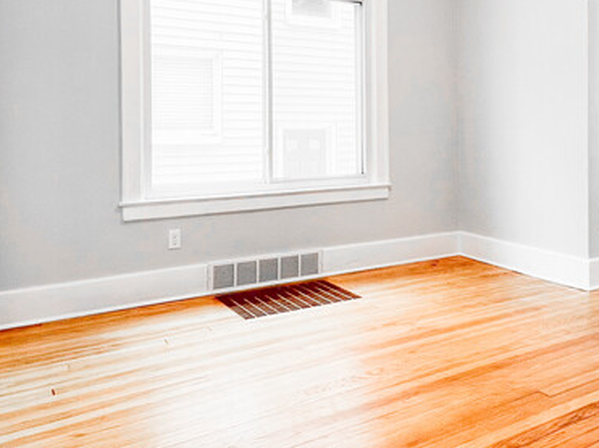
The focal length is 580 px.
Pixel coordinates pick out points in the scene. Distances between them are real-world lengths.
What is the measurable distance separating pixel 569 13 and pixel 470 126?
1.22 metres

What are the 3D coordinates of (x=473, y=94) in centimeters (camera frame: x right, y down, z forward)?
(141, -105, 449)

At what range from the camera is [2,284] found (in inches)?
130

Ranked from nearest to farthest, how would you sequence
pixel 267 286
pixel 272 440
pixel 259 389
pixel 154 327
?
pixel 272 440, pixel 259 389, pixel 154 327, pixel 267 286

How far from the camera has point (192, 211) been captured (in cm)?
373

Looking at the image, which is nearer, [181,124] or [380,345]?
[380,345]

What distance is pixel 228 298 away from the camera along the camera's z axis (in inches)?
148

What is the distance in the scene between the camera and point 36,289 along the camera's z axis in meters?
3.39

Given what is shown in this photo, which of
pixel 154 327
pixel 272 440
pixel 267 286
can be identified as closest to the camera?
pixel 272 440

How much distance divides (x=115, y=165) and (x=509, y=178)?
9.05 ft

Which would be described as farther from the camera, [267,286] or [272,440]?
[267,286]

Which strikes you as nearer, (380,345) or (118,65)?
(380,345)

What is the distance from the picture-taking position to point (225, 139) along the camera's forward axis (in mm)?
3868

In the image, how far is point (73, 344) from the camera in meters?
3.06

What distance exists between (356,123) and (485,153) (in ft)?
3.49

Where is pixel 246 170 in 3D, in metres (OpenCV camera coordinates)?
(-0.34, -0.38, 3.96)

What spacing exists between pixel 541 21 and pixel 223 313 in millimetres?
2867

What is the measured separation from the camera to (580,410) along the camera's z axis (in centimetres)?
217

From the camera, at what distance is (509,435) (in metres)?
2.03

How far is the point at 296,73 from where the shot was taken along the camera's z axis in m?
4.05

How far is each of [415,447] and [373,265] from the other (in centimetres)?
245

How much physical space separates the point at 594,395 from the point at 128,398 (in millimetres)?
1818

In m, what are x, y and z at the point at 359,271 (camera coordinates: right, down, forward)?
(0.45, 0.33, 4.32)
